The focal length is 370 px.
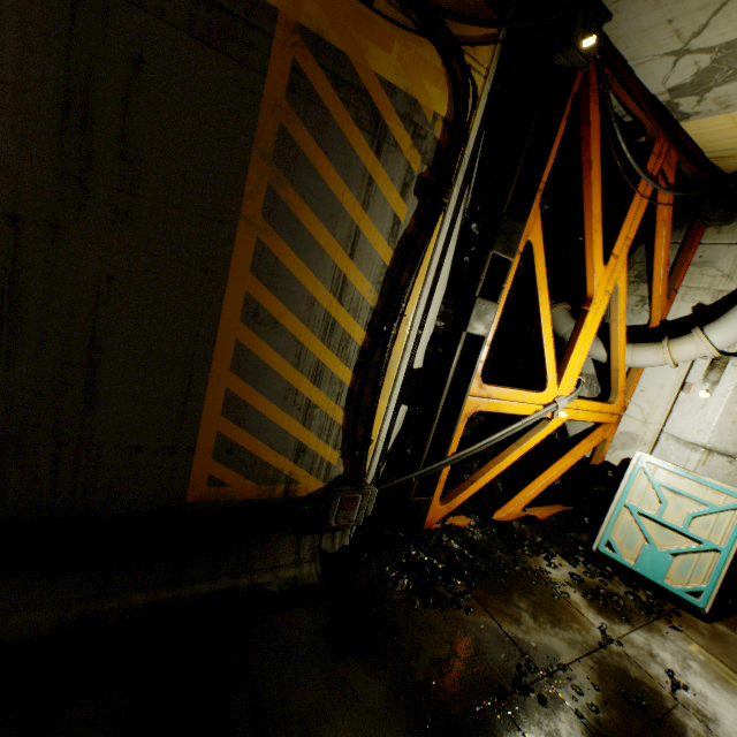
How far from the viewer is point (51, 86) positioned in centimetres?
245

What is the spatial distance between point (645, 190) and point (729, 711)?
6905 mm

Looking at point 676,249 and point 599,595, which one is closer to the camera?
point 599,595

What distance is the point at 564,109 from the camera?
4484 mm

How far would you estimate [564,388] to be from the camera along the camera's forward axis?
251 inches

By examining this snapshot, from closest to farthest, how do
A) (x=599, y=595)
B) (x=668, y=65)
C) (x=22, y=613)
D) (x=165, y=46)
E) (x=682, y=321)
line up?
(x=165, y=46)
(x=22, y=613)
(x=668, y=65)
(x=599, y=595)
(x=682, y=321)

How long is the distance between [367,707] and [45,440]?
359cm

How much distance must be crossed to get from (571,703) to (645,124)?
7.57 m

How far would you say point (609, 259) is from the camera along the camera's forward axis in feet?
19.3

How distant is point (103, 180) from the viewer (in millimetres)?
2711

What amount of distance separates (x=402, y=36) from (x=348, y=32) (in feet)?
1.82

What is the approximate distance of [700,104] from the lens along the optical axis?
5129mm

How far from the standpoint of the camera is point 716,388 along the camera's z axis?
6.19 metres

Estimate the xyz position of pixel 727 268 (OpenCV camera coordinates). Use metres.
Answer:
(6.43, -1.79, 6.61)

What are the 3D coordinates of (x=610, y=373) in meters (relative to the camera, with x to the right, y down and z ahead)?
(4.76, 0.10, 7.24)

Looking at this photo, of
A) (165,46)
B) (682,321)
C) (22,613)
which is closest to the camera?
(165,46)

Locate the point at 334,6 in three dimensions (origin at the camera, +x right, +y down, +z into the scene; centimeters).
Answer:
(-28, -301, 306)

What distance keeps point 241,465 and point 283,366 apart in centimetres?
117

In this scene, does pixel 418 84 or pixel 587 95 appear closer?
pixel 418 84

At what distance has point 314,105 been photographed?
3215 millimetres

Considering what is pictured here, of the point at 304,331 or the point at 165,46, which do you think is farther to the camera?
the point at 304,331

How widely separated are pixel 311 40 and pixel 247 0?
0.53 meters

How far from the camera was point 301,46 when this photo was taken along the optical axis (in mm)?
3035
